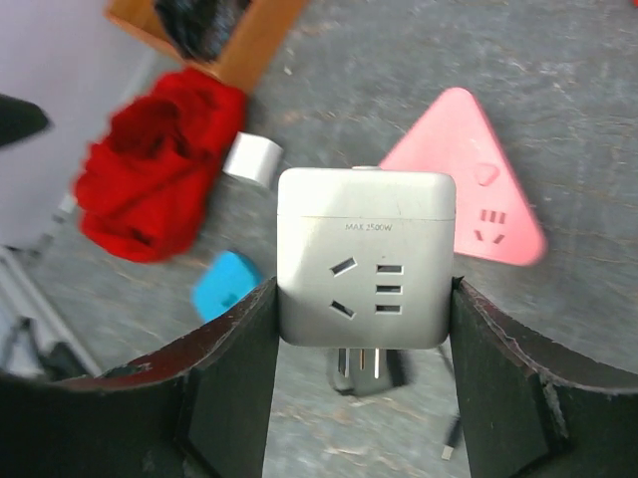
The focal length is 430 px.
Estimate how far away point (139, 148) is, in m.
0.435
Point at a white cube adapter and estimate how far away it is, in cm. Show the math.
Pixel: (365, 224)
Opposite edges: (363, 347), (367, 167)
Apparent size = √((367 - 363)² + (347 - 167)²) = 180 px
Real size ≈ 5.6 cm
Distance = focal length · real size / apparent size = 430 · 5.6 / 180 = 13.4 cm
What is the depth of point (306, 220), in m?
0.131
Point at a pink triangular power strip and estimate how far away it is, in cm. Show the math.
Pixel: (451, 143)
Opposite edges: (418, 121), (538, 259)
Apparent size = √((538 - 418)² + (259 - 121)²) = 183 px
Real size ≈ 13.0 cm
Distance = focal length · real size / apparent size = 430 · 13.0 / 183 = 30.5 cm
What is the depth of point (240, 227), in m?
0.427
